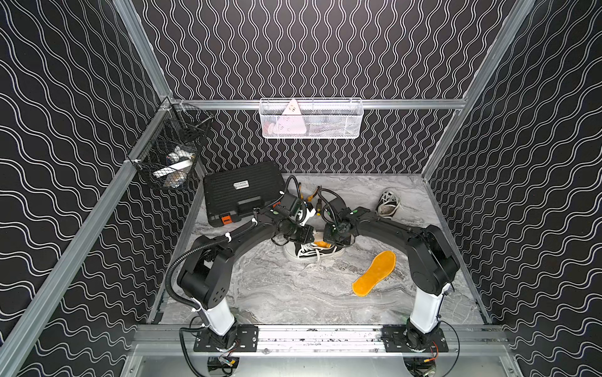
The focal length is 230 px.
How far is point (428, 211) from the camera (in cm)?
109.1
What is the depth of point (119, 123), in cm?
70.5
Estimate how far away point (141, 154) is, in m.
0.742
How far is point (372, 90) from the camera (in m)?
0.934
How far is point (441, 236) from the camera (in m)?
0.525
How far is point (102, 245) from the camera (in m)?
0.640
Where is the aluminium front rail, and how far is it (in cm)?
(154, 341), 75.6 cm
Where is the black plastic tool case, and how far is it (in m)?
(229, 195), 1.057 m
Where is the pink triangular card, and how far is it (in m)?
(286, 125), 0.896 m
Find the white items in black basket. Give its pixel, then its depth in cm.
(174, 175), 83.9 cm
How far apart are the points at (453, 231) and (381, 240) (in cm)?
65.2
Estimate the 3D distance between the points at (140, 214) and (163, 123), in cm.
34.1
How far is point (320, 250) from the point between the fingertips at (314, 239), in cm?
4.8
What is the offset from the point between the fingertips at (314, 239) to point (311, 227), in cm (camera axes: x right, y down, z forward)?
-1.4, -5.7, -9.0
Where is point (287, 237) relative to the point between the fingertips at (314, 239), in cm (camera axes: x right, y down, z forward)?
-9.2, -2.5, -10.5
